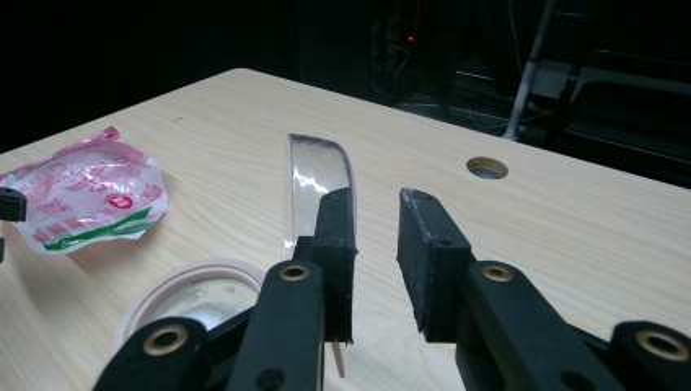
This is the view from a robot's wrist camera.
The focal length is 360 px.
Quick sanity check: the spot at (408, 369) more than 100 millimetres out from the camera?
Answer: Yes.
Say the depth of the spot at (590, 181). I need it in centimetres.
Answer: 41.4
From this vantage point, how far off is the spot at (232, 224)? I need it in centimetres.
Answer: 36.3
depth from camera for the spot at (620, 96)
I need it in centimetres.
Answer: 104.8
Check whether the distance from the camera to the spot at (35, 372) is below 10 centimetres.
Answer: No.
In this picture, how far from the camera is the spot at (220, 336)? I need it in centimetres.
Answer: 6.4
